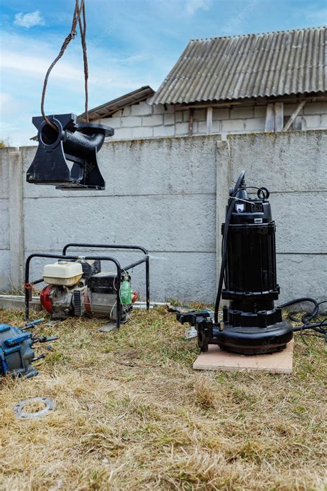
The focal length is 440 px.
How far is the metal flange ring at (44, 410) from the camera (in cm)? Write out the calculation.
Opposite edges: (14, 410), (56, 405)
Physical size ≈ 21.7 cm
Size in pixels = √((56 - 14)² + (410 - 405)²) = 42 px
Distance = focal length × physical size / size in pixels = 440 × 21.7 / 42 = 227.3 cm
